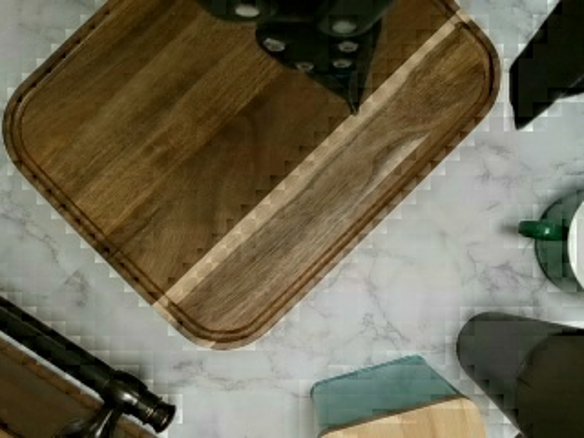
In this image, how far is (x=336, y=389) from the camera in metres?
0.499

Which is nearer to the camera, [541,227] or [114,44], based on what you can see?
[541,227]

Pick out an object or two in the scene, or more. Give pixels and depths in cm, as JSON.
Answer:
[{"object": "cutting board", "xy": [245, 172], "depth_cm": 51.9}]

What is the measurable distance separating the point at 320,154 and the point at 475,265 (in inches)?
7.20

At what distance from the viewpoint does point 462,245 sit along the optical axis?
53.1 cm

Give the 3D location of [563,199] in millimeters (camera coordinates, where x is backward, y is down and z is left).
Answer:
(-523, -18, -258)

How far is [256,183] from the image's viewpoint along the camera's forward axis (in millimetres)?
519

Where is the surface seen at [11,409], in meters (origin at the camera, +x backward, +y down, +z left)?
(-0.439, 0.143, 0.209)

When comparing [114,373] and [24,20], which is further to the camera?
[24,20]

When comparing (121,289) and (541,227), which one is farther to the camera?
(121,289)

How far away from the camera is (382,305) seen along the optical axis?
0.530 meters

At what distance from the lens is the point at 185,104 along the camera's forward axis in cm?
52.3

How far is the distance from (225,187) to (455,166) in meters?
0.219

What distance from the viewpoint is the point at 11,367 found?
499mm

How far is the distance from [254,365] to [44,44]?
1.168 ft

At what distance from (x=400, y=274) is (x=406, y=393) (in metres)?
0.128

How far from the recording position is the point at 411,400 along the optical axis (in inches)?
16.22

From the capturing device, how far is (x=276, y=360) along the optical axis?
530 mm
